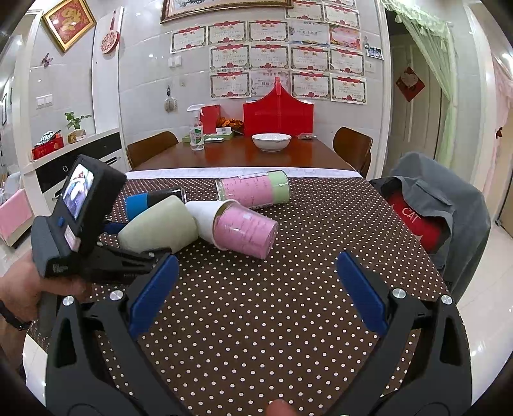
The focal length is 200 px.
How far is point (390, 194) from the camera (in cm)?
58.7
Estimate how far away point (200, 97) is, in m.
1.22
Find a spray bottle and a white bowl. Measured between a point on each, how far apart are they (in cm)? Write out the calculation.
Spray bottle: pixel (196, 127), depth: about 83.1 cm
White bowl: pixel (268, 142), depth: about 76.5 cm
Difference in the image plane: about 33.3 cm
Depth difference = 83.1 - 76.5 = 6.6 cm
Total distance = sqrt(difference in the image plane^2 + depth difference^2) = sqrt(33.3^2 + 6.6^2) = 33.9 cm
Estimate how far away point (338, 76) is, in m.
1.09
